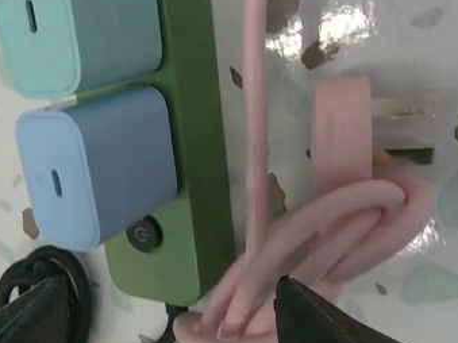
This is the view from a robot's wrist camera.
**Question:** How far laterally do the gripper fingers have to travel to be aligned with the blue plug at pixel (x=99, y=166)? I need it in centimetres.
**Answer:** left: 2.0cm

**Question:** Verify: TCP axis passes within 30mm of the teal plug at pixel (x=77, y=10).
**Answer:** no

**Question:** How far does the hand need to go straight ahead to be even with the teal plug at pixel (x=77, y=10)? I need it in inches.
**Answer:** 1.7in

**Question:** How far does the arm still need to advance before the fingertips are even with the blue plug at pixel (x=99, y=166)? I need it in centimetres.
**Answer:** 2.5cm

